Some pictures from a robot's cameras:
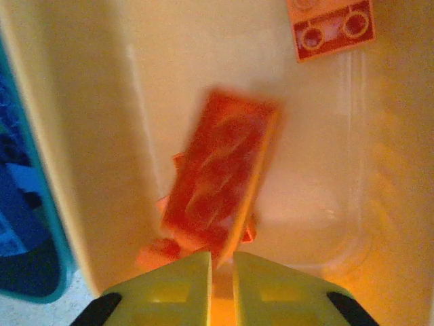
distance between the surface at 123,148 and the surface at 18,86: 6.2 centimetres.
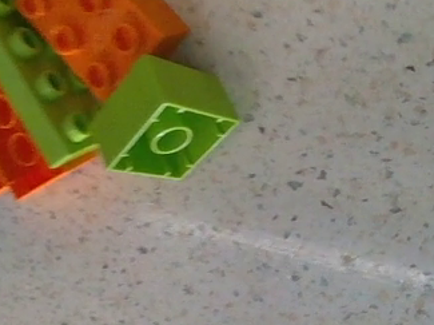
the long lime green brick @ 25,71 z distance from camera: 16.9 centimetres.
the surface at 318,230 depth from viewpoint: 17.7 centimetres.
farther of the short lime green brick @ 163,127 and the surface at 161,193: The surface at 161,193.
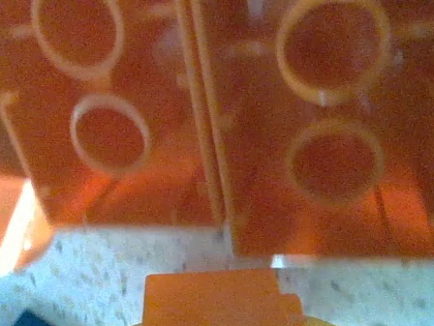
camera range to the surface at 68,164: 6.6 centimetres.
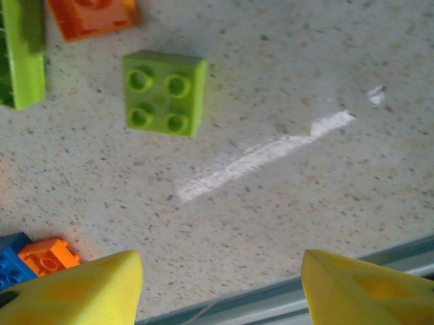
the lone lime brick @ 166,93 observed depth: 11.0 centimetres.
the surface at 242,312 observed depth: 22.0 centimetres.
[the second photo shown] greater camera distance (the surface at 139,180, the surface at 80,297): The surface at 80,297.
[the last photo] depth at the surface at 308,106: 12.6 centimetres.
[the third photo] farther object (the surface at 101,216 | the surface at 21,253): The surface at 21,253.
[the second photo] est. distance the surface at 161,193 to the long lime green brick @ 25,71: 6.5 centimetres.
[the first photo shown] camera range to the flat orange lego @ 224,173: 12.7 centimetres.
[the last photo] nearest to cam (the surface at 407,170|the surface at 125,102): The surface at 125,102.
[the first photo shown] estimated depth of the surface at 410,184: 10.9 centimetres.
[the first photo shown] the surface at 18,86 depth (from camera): 11.7 centimetres.
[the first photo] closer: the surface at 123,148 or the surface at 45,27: The surface at 45,27.
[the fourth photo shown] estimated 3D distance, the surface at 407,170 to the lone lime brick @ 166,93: 12.7 centimetres.
